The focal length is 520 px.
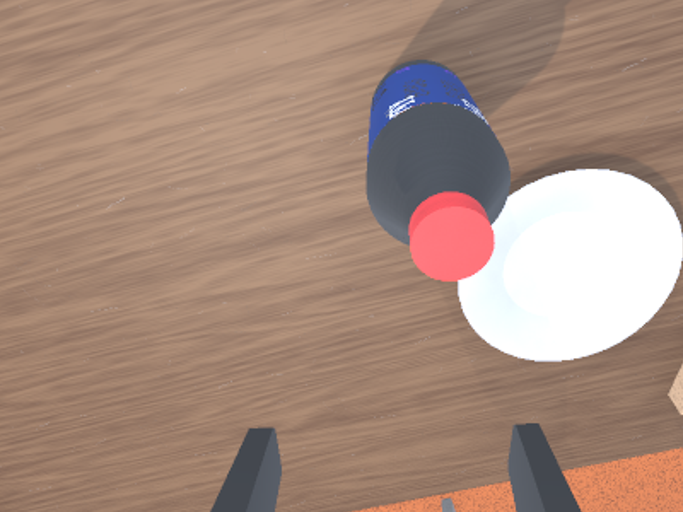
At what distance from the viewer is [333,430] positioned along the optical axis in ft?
1.603

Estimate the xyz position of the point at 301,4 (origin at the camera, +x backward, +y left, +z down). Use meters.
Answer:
(-0.314, 0.021, -0.145)

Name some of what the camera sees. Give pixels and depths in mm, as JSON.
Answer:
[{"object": "plate", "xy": [574, 265], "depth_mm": 380}, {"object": "bottle", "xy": [434, 169], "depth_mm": 198}]

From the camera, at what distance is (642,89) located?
0.318 m

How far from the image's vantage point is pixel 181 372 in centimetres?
46.2

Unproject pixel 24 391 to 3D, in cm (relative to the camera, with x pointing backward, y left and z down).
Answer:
(-48.3, 27.0, 11.9)

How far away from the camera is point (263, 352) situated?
17.55 inches

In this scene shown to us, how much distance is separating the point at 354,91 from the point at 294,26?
5.0 centimetres

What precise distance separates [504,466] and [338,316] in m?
0.248

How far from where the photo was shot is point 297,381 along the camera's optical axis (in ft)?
1.509

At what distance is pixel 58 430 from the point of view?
0.506m

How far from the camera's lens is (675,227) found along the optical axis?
34.5 centimetres

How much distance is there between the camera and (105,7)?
0.325m
